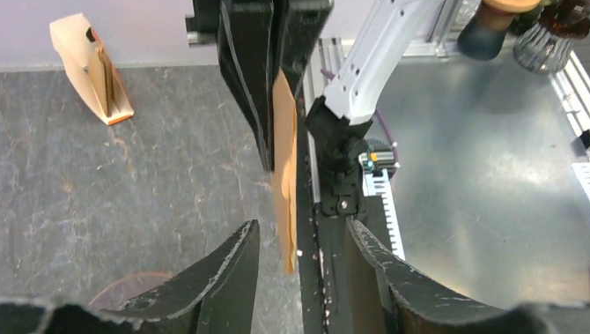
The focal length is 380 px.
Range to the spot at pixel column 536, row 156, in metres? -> 0.669 m.
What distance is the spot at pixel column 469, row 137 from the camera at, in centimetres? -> 68.9 cm.
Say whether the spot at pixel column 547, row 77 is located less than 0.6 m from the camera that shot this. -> No.
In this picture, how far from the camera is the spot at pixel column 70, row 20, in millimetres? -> 644 mm.
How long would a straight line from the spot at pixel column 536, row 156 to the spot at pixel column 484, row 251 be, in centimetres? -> 22.7 cm.
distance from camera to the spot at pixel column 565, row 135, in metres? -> 0.694 m.
